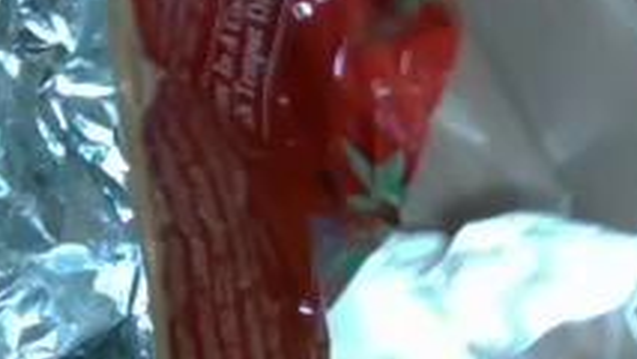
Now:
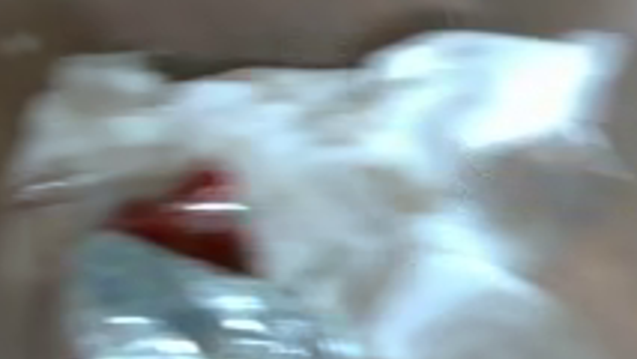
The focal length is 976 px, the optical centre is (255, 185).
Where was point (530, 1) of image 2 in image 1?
[602, 201]
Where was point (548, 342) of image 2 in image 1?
out of view
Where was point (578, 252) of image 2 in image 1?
out of view
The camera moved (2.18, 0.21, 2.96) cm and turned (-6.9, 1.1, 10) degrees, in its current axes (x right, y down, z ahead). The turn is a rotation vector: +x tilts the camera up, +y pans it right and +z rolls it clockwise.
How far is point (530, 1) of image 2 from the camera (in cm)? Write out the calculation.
Same point in image 1: (602, 201)
Lens distortion: small
Corrected for the turn = (602, 201) rotated by (6.9, -1.1, -10) degrees = (571, 25)
Parallax in x = 571 - 530 = 41 px
Pixels from centre = 571 - 255 = 316 px
Depth = (focal length * move right - pixels from centre * move ahead) / parallax = (976 * 2.18 - 316 * 2.96) / 41 = (2127.68 - 935.36) / 41 = 1192.32 / 41 = 29.1 cm
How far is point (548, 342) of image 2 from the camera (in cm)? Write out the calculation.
Same point in image 1: out of view, so can't triangulate
Estimated depth: about 29.6 cm
